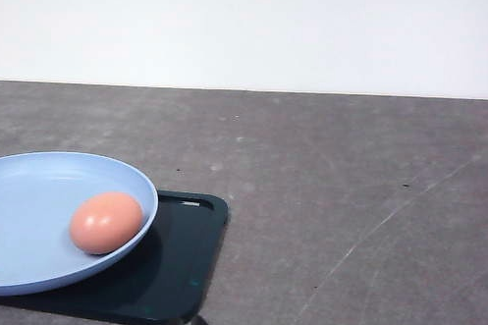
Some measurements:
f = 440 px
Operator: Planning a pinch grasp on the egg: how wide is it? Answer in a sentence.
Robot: The true width of the egg is 5.6 cm.
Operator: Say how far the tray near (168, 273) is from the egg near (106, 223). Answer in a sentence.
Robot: The Euclidean distance from the tray to the egg measures 5.7 cm.
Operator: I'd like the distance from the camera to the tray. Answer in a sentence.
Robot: From the lens, the tray is about 32.0 cm away.
